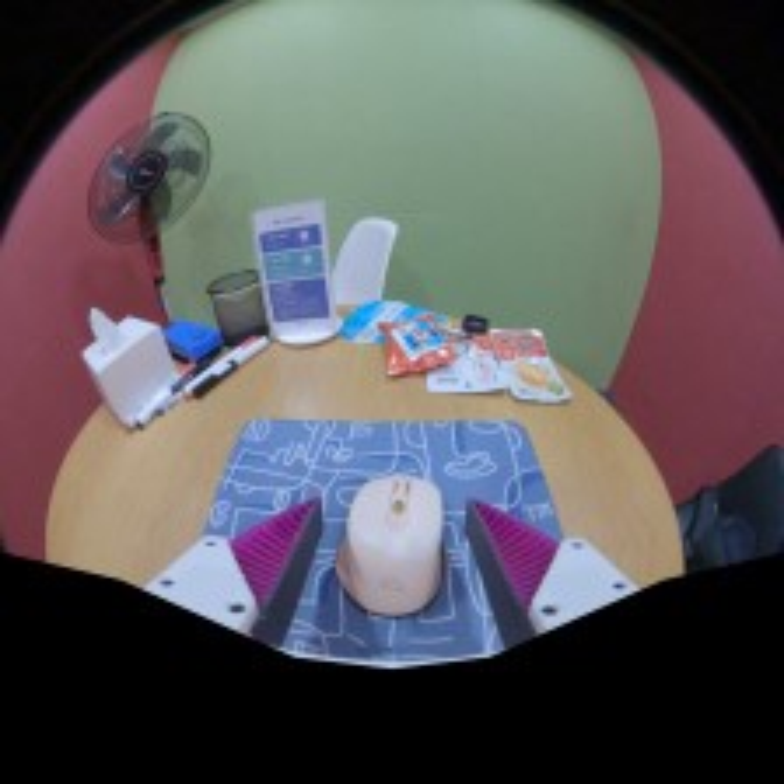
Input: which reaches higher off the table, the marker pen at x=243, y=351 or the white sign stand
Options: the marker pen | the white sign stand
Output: the white sign stand
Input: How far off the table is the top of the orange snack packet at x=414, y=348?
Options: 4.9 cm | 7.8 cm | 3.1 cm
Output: 3.1 cm
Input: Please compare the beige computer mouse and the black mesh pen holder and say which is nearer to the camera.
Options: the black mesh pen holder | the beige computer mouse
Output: the beige computer mouse
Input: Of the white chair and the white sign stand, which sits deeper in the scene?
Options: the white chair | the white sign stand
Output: the white chair
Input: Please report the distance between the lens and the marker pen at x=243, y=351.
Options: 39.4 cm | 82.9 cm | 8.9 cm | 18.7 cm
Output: 39.4 cm
